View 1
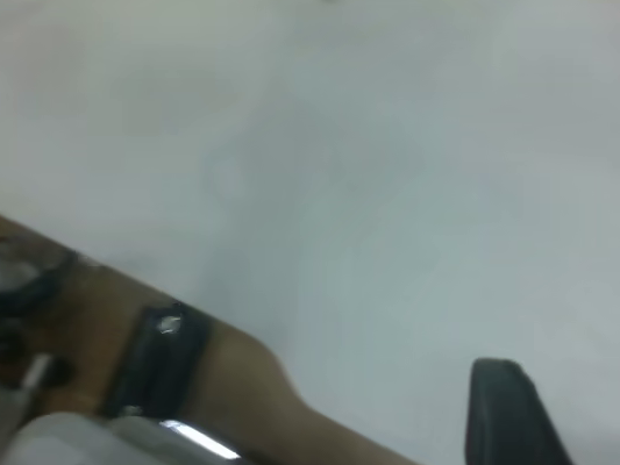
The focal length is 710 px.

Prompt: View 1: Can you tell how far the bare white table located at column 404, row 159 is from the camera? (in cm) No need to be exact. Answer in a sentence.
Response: From the lens, the bare white table located at column 404, row 159 is about 47 cm away.

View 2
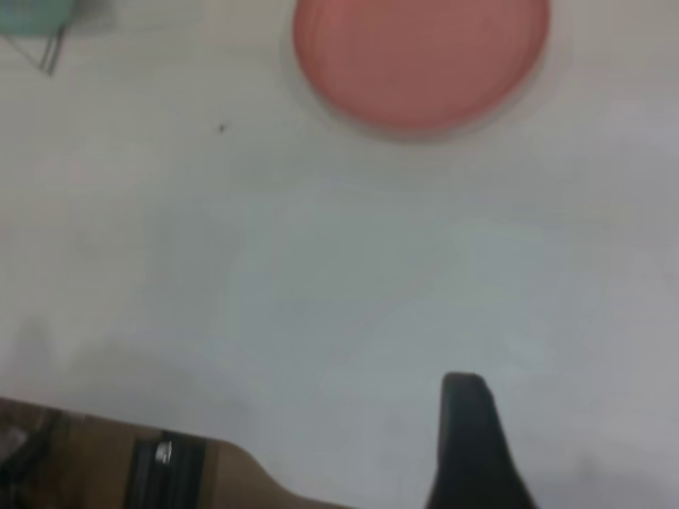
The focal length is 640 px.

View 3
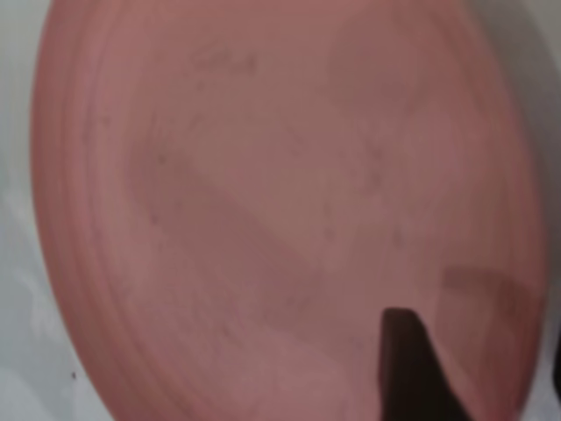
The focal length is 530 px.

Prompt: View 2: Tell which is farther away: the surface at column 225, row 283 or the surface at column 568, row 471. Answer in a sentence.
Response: Between the surface at column 225, row 283 and the surface at column 568, row 471, the more distant from the lens is the surface at column 225, row 283.

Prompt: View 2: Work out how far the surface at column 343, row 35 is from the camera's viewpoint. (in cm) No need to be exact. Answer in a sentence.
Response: The distance between the lens and the surface at column 343, row 35 is 53 cm.

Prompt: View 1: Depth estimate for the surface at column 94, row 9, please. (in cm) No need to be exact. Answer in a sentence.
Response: Along the camera's viewing axis, the surface at column 94, row 9 is 56 cm out.

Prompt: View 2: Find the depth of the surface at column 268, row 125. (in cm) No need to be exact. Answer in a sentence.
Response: The distance from the camera to the surface at column 268, row 125 comes out to 52 cm.

